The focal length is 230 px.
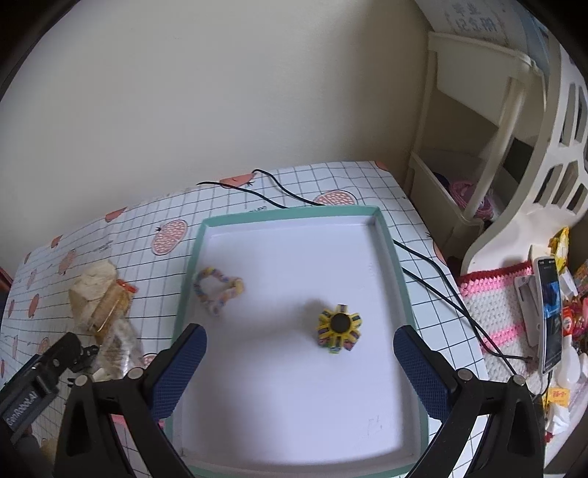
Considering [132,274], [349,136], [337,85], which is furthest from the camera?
[349,136]

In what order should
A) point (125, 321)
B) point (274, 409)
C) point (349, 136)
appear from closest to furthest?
point (274, 409) → point (125, 321) → point (349, 136)

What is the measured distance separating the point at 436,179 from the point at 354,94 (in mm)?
210

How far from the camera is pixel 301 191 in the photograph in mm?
345

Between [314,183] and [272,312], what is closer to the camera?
[272,312]

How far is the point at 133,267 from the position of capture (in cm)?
28.1

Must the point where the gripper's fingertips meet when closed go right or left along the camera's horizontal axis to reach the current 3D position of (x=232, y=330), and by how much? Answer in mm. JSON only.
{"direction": "left", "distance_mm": 69}

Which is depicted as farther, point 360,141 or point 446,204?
point 360,141

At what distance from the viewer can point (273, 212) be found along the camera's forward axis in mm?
278

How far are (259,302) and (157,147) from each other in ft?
1.18

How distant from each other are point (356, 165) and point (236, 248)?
26.3cm

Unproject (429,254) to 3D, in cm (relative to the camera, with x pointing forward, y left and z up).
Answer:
(26.0, -17.2, 0.5)

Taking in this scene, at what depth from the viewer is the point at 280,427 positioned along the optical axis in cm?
16.2

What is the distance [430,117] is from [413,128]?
0.05 meters

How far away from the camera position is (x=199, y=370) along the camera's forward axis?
0.642ft

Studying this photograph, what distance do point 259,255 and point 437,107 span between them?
0.43 m

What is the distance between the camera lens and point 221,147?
36.9 cm

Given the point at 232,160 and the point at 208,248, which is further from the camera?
the point at 232,160

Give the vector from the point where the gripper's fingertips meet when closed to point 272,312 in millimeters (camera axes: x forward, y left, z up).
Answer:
(100, 28, -19)

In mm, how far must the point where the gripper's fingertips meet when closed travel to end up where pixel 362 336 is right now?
108

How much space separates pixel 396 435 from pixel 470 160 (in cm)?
59.2

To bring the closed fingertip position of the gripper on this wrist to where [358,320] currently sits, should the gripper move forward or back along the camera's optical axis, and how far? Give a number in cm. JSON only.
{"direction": "forward", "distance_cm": 4.9}

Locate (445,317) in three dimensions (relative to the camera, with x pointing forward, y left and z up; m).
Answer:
(0.211, -0.168, -0.067)

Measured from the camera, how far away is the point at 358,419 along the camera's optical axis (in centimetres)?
16.1

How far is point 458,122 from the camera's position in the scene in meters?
0.33

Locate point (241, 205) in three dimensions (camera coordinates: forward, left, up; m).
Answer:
(0.335, 0.086, 0.083)

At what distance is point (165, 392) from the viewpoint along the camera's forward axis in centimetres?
6.0
